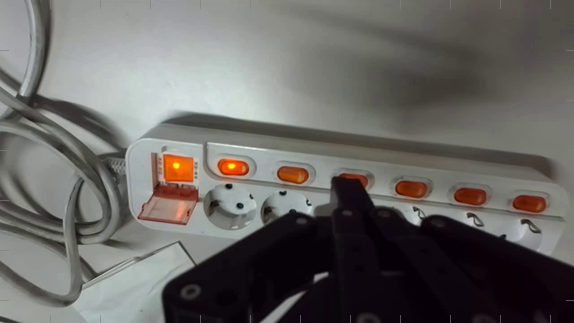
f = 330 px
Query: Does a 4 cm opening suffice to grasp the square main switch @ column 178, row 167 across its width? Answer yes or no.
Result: Yes.
